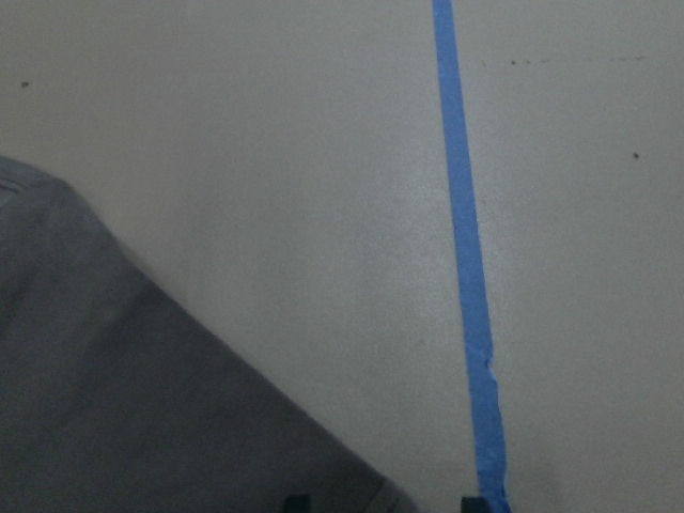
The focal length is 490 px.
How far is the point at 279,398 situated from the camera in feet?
0.568

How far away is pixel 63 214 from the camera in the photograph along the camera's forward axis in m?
0.214

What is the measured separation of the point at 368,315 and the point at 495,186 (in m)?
0.079

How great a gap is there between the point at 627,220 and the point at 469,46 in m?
0.116

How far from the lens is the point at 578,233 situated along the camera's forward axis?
197 millimetres

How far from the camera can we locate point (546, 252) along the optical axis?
7.65 inches

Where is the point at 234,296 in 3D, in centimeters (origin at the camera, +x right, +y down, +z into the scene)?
(-4.2, 1.6, 19.3)

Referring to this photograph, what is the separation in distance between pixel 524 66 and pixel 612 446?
17.4cm

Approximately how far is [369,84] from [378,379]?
0.470 ft

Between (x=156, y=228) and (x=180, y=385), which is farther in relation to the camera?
(x=156, y=228)

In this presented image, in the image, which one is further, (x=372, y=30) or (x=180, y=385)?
(x=372, y=30)

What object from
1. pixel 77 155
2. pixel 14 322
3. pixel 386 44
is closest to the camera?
pixel 14 322

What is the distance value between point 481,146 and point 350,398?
12.4 cm

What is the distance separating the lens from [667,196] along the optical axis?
0.203 m

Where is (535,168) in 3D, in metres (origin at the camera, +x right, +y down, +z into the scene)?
(0.083, -0.037, 0.213)

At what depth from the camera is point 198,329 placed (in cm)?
18.7

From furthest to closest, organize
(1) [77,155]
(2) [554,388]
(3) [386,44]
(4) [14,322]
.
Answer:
(3) [386,44]
(1) [77,155]
(4) [14,322]
(2) [554,388]

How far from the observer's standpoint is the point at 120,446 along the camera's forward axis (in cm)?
16.9

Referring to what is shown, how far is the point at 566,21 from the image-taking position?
25.4cm

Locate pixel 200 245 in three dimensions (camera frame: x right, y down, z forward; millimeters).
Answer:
(-59, -4, 204)

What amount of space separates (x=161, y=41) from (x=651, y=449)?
285 mm

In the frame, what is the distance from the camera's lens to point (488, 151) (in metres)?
0.219

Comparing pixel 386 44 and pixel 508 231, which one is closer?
pixel 508 231
